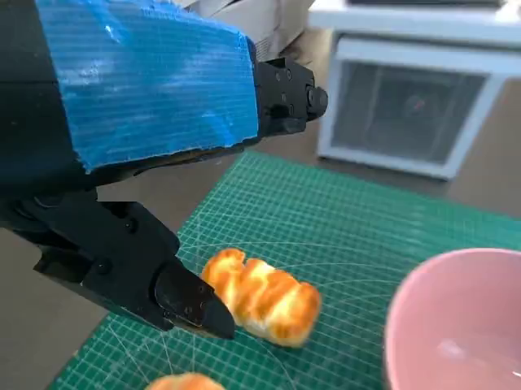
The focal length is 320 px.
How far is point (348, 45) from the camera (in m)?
0.361
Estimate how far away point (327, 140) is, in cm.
46.0
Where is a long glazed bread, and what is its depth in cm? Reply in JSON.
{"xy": [262, 296], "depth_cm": 27.3}
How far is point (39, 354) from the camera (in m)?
0.279
